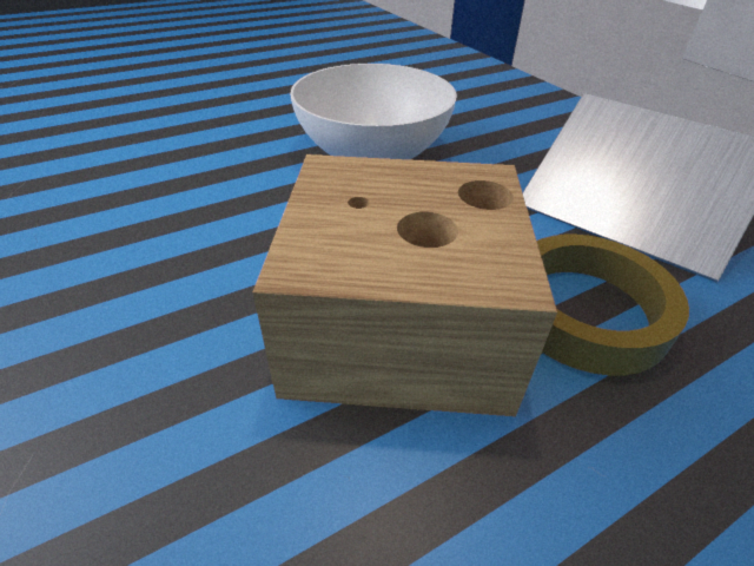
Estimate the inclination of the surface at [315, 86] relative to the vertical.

13 deg

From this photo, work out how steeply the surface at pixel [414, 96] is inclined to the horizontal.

64 deg

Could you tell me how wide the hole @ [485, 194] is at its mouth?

3.0 cm

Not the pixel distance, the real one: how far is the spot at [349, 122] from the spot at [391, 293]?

31.8 cm

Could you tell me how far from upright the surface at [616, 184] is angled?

57 deg

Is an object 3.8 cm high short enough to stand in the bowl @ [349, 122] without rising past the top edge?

yes

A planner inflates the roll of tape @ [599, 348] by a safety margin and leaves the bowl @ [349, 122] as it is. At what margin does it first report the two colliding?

12.8 cm

